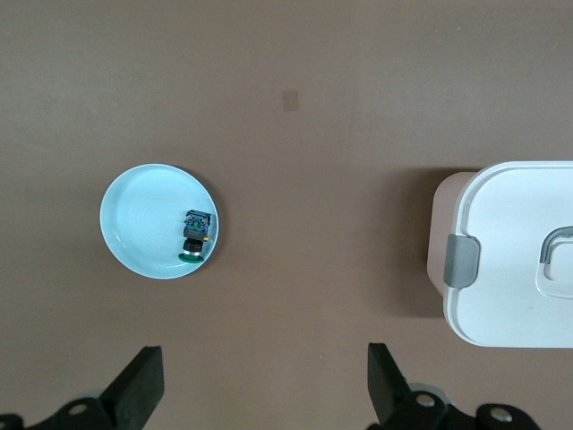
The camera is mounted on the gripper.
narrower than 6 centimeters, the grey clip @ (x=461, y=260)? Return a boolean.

True

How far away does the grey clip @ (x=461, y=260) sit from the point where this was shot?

About 16.2 inches.

